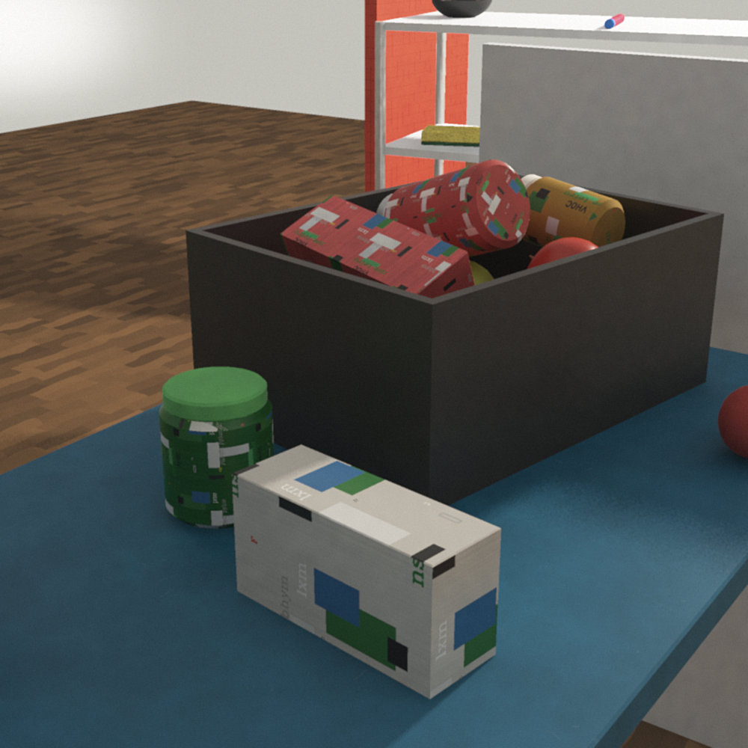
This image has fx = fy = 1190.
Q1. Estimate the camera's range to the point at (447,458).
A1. roughly 91.1 centimetres

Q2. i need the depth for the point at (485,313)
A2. roughly 89.8 centimetres

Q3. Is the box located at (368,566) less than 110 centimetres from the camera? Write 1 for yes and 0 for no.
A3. 1

